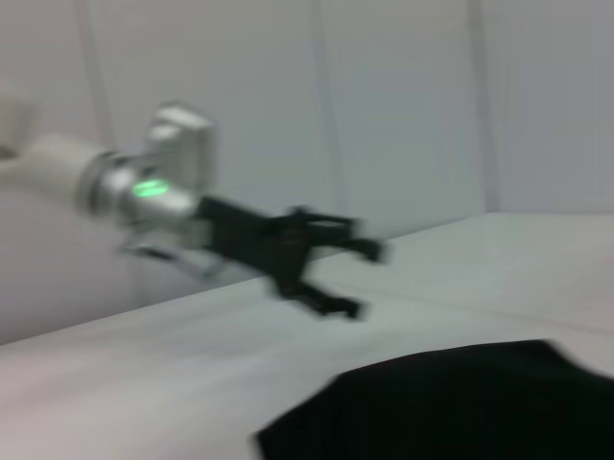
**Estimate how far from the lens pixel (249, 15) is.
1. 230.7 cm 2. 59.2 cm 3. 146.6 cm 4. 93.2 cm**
4.

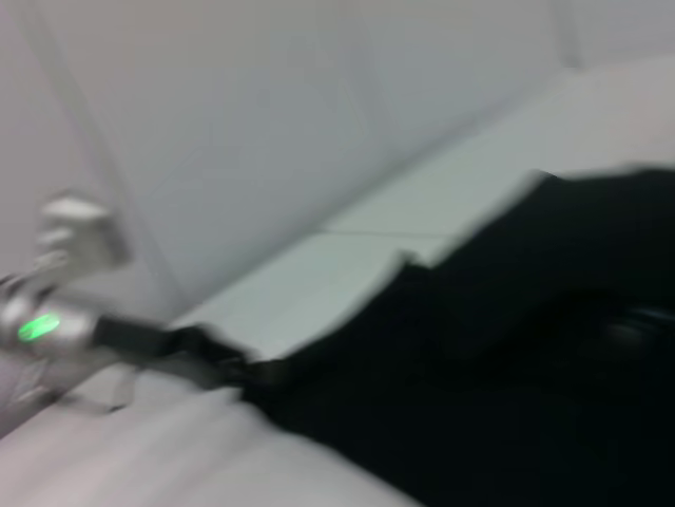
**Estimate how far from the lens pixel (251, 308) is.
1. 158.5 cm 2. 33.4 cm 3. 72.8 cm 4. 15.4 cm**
3.

